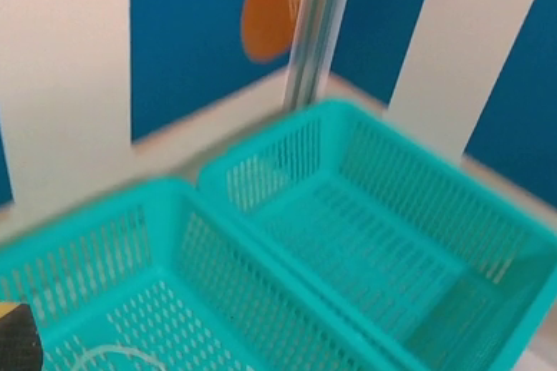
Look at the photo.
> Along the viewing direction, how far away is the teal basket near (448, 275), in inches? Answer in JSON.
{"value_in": 27.0}
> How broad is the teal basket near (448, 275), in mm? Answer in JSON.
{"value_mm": 355}
